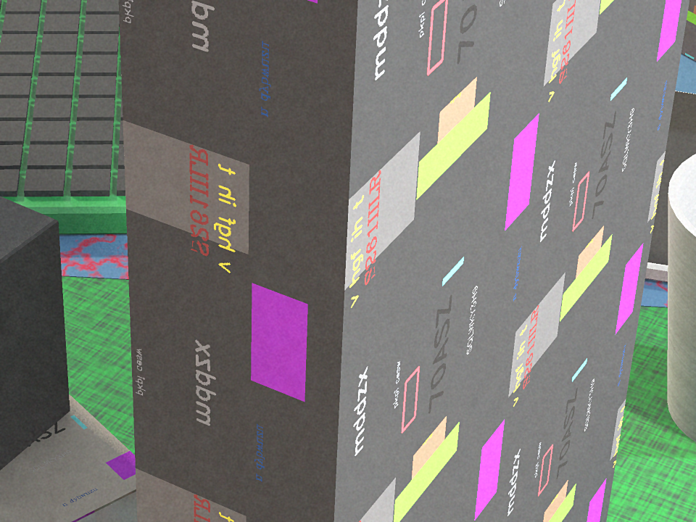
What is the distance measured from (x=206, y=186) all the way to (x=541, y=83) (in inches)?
3.96

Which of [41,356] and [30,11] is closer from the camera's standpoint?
[41,356]

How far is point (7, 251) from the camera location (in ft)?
1.980

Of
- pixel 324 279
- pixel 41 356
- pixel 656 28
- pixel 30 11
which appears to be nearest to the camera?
pixel 324 279

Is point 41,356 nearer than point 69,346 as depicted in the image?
Yes

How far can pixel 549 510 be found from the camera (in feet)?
1.956

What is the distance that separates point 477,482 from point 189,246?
143mm

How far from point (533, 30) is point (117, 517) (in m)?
0.268

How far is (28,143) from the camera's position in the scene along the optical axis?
0.835 meters

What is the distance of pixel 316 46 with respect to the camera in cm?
36.5

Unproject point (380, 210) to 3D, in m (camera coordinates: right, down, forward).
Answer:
(0.007, -0.010, 0.397)

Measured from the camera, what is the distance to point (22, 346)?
24.64 inches

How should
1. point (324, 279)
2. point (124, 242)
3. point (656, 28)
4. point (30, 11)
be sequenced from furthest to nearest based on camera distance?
1. point (30, 11)
2. point (124, 242)
3. point (656, 28)
4. point (324, 279)

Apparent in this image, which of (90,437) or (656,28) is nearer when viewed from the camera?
(656,28)

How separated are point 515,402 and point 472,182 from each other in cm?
10.4

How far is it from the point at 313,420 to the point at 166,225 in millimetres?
53

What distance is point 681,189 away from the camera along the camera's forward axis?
691 millimetres

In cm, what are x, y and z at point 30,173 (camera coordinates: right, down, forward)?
(-13.2, -3.6, 81.1)

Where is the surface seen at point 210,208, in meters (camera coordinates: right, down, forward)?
(-0.028, -0.011, 0.401)

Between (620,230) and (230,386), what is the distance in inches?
6.97

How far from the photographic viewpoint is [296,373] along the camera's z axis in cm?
41.4

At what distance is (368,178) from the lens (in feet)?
1.266

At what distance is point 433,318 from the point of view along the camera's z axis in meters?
0.446
